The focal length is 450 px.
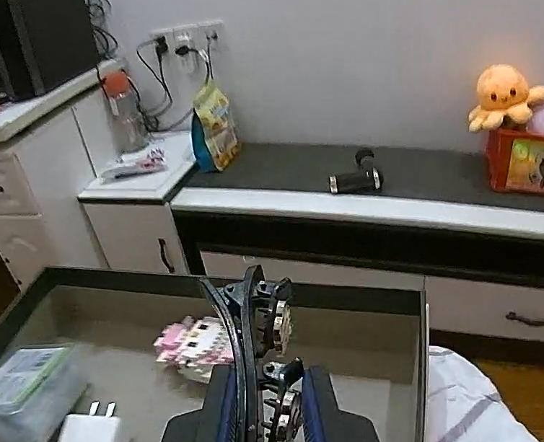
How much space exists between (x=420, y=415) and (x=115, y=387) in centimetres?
20.2

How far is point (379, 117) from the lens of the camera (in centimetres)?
121.8

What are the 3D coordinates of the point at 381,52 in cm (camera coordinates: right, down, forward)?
(29.1, -45.8, 111.5)

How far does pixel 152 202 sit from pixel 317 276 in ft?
1.50

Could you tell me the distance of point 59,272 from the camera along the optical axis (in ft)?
1.03

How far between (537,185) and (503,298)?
0.941 feet

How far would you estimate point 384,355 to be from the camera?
26.2 centimetres

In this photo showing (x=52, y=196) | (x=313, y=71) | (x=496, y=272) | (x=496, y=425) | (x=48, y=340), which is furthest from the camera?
(x=313, y=71)

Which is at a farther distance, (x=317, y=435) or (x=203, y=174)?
(x=203, y=174)

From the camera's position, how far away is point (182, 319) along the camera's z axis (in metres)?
0.30

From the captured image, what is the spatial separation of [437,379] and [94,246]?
121.0 centimetres

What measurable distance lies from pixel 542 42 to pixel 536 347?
0.80 m

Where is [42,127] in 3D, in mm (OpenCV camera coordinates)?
(-599, -258, 1045)

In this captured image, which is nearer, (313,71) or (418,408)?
(418,408)

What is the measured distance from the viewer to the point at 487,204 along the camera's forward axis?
3.102ft

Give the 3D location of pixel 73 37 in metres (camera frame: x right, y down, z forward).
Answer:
(-0.586, -0.565, 1.160)

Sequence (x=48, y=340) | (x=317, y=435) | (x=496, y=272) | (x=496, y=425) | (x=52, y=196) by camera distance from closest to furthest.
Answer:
(x=317, y=435) < (x=496, y=425) < (x=48, y=340) < (x=496, y=272) < (x=52, y=196)

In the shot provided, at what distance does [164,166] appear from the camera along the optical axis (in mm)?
1223

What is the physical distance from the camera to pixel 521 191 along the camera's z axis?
0.97 metres

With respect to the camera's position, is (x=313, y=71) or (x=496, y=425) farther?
(x=313, y=71)

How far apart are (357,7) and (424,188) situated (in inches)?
19.95

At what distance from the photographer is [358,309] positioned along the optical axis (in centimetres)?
25.9

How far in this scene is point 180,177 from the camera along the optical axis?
1.17 m
